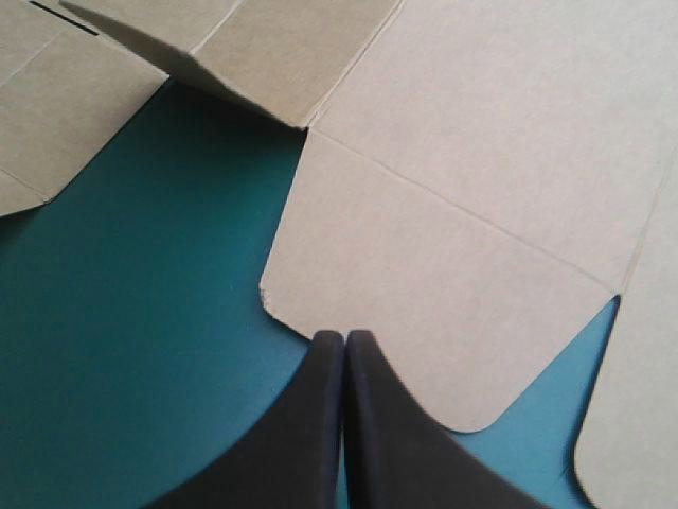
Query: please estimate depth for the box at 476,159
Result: roughly 11.4in
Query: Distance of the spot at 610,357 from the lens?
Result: roughly 9.5in
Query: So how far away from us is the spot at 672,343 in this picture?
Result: roughly 9.6in
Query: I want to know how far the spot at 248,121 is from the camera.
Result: roughly 11.9in
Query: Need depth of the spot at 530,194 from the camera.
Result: roughly 11.0in
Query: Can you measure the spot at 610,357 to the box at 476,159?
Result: roughly 4.7in
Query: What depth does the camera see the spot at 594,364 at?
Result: roughly 9.5in
